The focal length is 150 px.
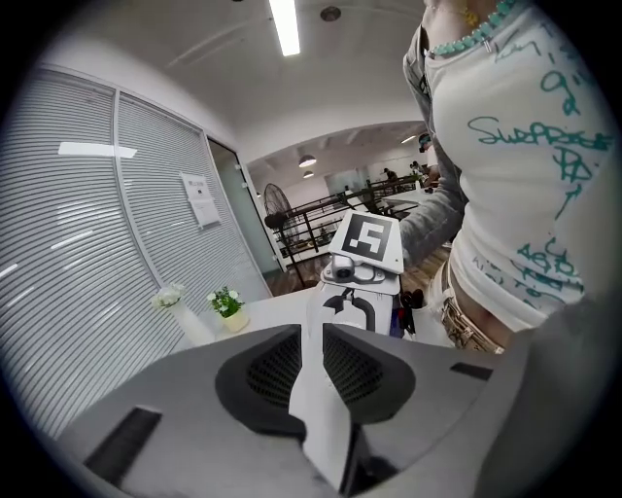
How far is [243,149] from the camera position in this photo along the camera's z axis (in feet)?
7.339

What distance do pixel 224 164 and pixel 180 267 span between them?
2.199 metres

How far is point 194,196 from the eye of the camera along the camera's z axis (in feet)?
3.375

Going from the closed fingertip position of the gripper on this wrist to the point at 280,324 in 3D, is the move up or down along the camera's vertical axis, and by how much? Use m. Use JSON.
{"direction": "down", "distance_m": 0.241}

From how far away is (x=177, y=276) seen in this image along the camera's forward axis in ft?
2.392

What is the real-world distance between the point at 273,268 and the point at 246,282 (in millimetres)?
1366

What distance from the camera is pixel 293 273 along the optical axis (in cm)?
265.8

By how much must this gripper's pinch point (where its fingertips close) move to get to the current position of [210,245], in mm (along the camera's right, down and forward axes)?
(-903, -88, 1024)

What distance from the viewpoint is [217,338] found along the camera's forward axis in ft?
1.746

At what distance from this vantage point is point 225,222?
146.4cm

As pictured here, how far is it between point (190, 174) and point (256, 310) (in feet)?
4.367

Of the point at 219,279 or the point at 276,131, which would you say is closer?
the point at 219,279

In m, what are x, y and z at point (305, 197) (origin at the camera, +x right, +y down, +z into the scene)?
(-0.191, -1.572, 4.279)

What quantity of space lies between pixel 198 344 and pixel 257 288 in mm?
1260

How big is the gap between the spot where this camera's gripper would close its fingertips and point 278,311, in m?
0.569

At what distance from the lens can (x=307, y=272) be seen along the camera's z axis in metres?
2.520

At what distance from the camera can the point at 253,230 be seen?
8.450 feet

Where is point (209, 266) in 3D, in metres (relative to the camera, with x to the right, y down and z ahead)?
(-0.844, 0.144, 1.052)

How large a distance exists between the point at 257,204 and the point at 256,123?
1558 mm

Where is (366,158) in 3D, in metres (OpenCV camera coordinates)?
(1.657, -2.766, 3.823)

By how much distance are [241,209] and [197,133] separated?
4.655ft

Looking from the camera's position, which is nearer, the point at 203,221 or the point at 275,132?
the point at 203,221

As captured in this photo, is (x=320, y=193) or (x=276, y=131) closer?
(x=276, y=131)

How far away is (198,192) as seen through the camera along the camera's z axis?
1.084 meters

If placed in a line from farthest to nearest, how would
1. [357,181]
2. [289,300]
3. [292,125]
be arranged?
[357,181] > [292,125] > [289,300]

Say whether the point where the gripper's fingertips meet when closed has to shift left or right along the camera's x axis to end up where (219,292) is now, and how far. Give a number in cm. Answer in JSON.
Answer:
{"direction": "left", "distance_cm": 41.9}

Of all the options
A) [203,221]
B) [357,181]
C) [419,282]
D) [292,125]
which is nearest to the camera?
[203,221]
